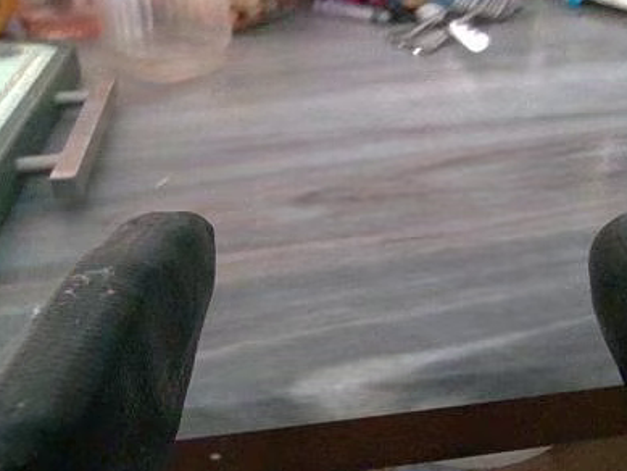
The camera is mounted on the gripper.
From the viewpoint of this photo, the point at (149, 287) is 8cm away.
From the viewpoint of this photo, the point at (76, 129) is 34cm away.
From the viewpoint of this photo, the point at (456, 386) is 21cm away.
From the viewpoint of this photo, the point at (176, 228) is 9cm away.
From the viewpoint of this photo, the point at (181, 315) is 9cm away.
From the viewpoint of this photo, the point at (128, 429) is 7cm away.
